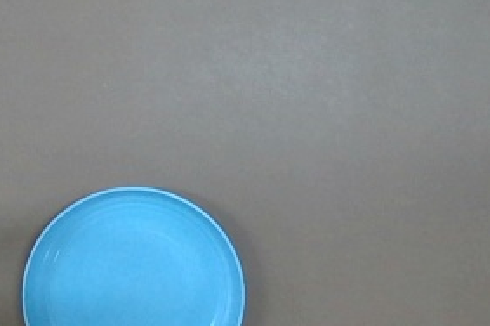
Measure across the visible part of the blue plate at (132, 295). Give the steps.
Real span ≈ 19.9 cm
Opposite edges: (21, 296), (245, 296)
Span in pixels = 245 − 21 = 224 px
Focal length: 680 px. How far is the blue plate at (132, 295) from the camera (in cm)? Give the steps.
Distance from the camera = focal length × real span ÷ span in pixels = 680 × 19.9 ÷ 224 = 60.4 cm
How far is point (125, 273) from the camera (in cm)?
61.4
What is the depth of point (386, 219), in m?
0.619
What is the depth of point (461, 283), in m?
0.626
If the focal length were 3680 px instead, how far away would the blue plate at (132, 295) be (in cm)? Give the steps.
Distance from the camera = focal length × real span ÷ span in pixels = 3680 × 19.9 ÷ 224 = 326.9 cm
